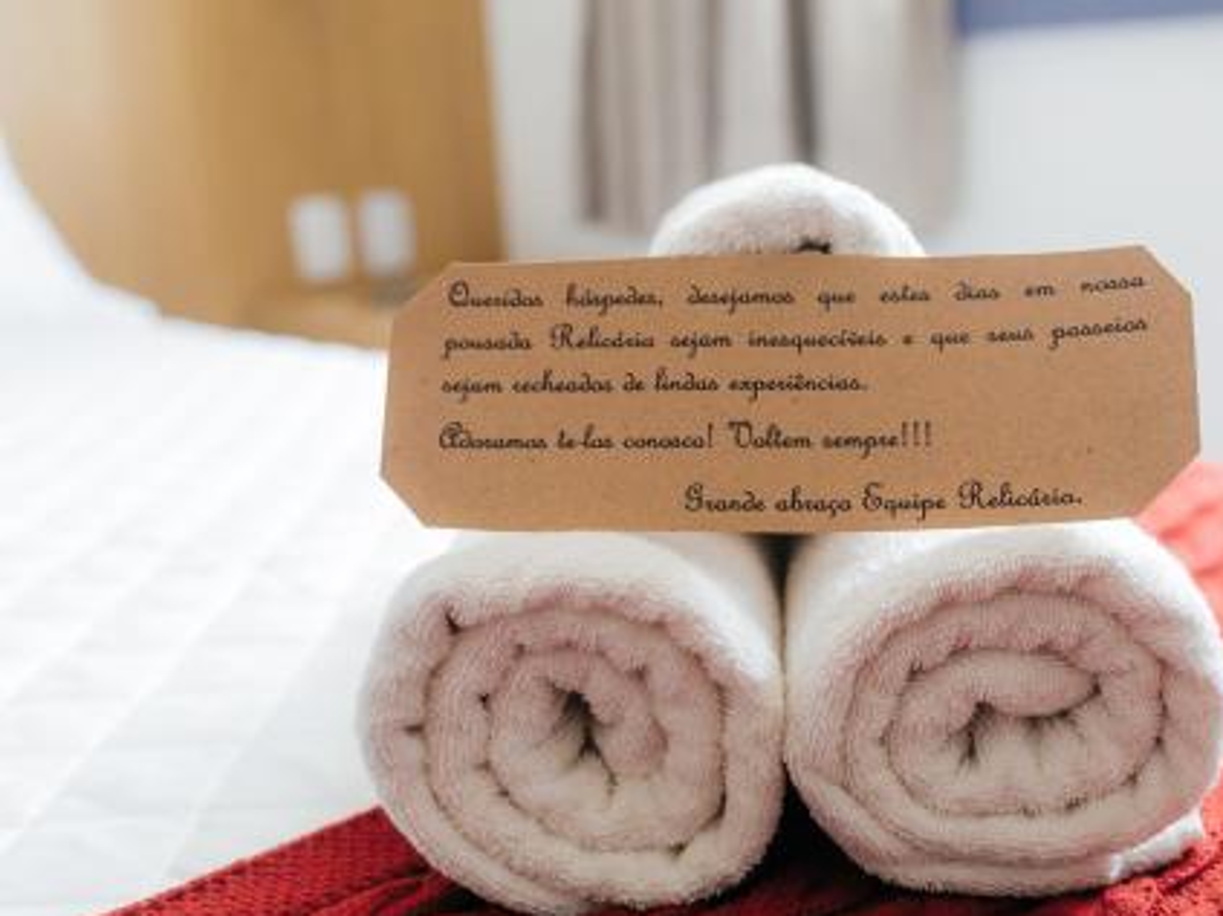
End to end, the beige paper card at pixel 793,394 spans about 8 in.
